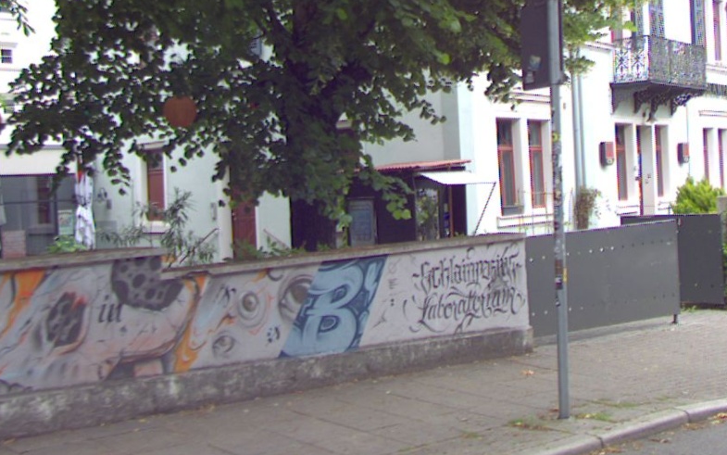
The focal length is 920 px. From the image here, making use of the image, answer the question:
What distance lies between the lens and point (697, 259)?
1355 cm

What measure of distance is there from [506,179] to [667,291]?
6.14 metres

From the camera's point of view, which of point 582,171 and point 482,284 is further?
point 582,171

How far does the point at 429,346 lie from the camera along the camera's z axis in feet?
28.4

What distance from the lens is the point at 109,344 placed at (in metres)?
6.54

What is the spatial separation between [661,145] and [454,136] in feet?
28.9

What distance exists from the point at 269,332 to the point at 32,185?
19.9 m

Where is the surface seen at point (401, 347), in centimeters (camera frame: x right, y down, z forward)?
(34, 105, 841)

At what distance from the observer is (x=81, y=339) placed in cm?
643

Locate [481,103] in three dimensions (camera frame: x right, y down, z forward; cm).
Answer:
(212, -215, 1662)

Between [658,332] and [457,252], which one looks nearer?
[457,252]

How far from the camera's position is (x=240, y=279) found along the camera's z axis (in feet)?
24.0

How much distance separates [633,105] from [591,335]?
457 inches

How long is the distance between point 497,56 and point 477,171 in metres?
6.15

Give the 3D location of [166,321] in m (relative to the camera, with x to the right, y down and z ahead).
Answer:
(-1.48, 0.67, 6.86)

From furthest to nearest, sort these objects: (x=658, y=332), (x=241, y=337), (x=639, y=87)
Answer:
1. (x=639, y=87)
2. (x=658, y=332)
3. (x=241, y=337)

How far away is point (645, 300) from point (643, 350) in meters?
1.82

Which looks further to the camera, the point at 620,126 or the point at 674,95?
the point at 674,95

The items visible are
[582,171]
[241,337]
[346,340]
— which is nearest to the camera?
[241,337]

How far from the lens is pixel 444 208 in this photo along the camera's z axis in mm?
15833

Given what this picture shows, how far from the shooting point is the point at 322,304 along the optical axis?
791 cm

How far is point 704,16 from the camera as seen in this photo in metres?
24.6

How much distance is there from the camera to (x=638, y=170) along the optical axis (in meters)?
21.3
